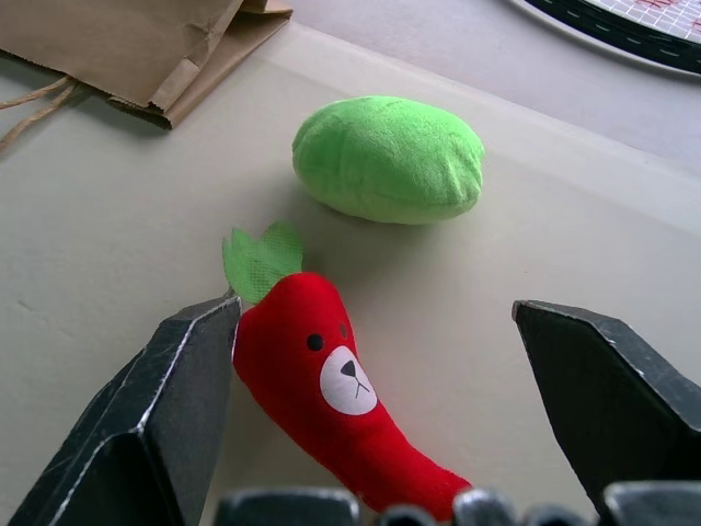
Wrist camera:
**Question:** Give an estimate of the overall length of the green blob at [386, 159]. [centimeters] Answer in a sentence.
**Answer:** Lengthwise, the green blob at [386, 159] comes in at around 8.9 cm.

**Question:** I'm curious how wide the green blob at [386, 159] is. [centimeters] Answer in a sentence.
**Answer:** The green blob at [386, 159] is roughly 5.8 cm across.

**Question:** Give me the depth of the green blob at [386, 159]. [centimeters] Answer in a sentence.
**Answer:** The estimated depth of the green blob at [386, 159] from the camera is 18.5 cm.

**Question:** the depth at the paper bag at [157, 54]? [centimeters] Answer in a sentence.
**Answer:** The estimated depth of the paper bag at [157, 54] from the camera is 25.1 cm.

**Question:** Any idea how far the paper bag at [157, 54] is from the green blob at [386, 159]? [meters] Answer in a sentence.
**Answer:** The segment joining the paper bag at [157, 54] and the green blob at [386, 159] has a length of 0.164 m.

